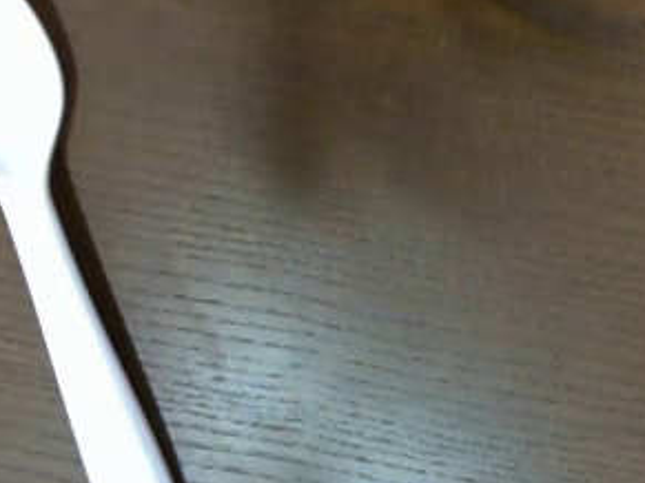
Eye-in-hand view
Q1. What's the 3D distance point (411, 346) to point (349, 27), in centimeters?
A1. about 8.1 centimetres

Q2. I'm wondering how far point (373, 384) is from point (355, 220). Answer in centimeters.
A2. about 4.4 centimetres

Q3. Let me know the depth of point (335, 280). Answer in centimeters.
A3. about 18.6 centimetres

